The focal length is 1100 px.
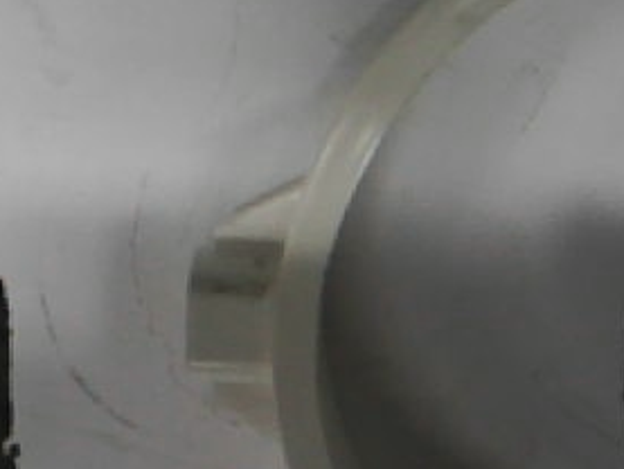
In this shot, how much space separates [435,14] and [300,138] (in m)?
0.028

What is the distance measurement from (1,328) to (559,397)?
0.277ft

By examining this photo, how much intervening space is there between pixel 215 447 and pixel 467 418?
37 mm

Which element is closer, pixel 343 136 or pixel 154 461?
pixel 343 136

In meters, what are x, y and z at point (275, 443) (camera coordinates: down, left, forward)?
(0.031, 0.005, 0.168)

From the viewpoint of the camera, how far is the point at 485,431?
0.166m

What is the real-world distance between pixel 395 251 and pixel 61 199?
0.049m

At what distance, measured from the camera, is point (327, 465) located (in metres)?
0.148

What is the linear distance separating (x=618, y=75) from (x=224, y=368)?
68mm

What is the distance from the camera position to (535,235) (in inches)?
6.29

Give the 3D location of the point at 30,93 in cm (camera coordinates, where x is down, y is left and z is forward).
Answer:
(-2.0, 4.1, 15.9)

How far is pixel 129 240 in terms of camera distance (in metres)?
0.163

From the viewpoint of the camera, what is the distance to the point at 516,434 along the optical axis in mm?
165

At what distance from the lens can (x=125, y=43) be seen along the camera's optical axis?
15.7cm

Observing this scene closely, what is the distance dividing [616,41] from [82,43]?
0.076 m

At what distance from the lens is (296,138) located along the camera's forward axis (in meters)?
0.159

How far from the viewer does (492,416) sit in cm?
16.5

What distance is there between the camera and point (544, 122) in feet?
0.513

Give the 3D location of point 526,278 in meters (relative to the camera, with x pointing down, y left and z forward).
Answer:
(0.006, -0.031, 0.161)

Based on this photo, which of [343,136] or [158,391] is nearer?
[343,136]
